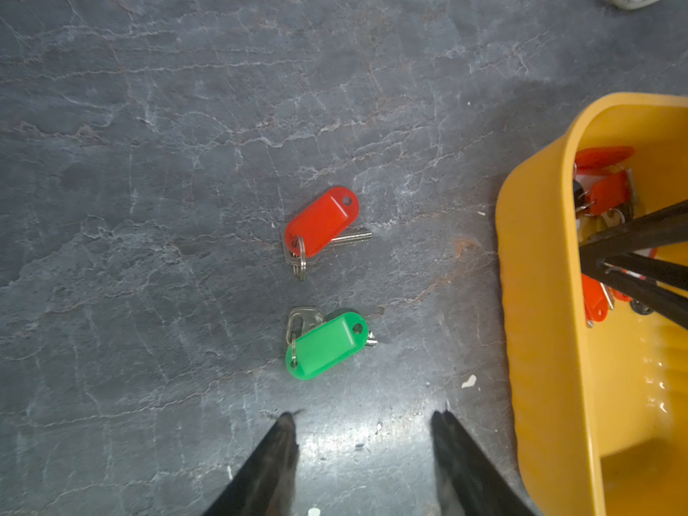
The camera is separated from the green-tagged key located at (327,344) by 16 cm.
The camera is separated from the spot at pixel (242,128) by 17 cm.
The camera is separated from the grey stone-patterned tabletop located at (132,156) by 16 cm.
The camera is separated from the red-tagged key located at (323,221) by 17 cm.
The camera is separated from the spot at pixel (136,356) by 15 cm.
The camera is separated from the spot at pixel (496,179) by 19 cm.
